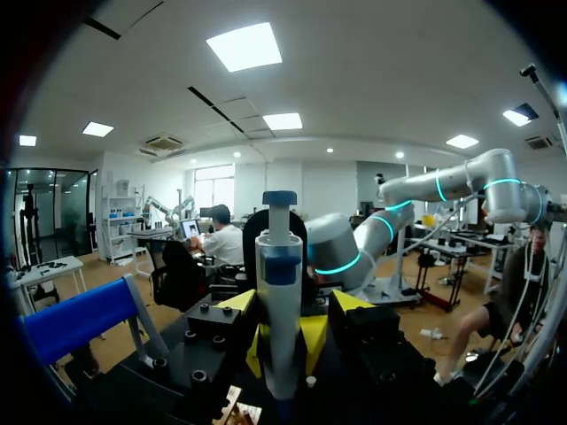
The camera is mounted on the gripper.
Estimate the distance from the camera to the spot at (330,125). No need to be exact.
Approximately 10 ft
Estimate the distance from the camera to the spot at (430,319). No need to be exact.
Approximately 5 ft
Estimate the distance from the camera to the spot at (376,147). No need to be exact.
Approximately 12 ft
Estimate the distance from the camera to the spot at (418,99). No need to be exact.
Approximately 6 ft
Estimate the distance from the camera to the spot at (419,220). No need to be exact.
Approximately 15 ft
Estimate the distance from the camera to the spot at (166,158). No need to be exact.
Approximately 13 ft
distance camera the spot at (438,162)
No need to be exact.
Approximately 13 ft
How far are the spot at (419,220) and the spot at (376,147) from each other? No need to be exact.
Approximately 9 ft
